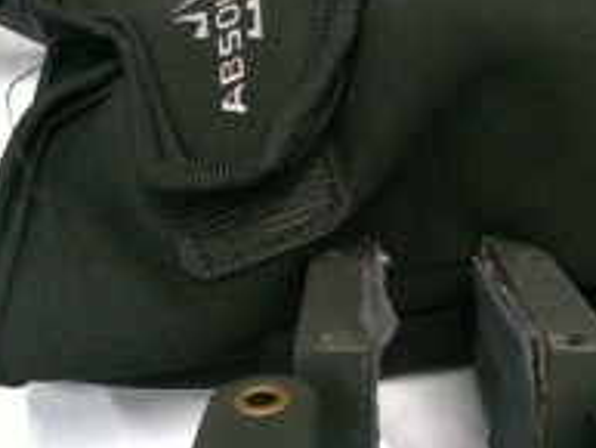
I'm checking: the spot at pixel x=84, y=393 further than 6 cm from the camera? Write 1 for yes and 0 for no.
1
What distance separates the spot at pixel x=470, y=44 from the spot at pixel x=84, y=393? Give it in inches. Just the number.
4
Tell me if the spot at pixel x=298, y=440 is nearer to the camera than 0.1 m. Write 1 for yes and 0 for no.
1
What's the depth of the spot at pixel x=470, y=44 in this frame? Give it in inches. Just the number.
4
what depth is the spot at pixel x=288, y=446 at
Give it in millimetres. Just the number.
62
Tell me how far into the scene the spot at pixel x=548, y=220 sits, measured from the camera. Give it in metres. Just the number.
0.10
